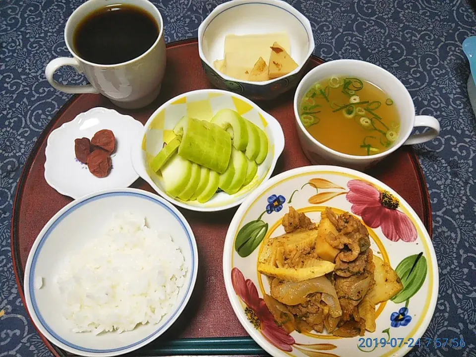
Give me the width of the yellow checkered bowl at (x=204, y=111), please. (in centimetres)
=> About 12.5 centimetres.
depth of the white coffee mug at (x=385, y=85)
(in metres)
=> About 0.439 metres.
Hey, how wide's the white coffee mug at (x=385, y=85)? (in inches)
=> About 4.7 inches.
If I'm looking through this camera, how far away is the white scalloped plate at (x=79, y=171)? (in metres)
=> About 0.438 metres.
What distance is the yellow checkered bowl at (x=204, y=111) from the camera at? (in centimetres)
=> About 44.6 centimetres.
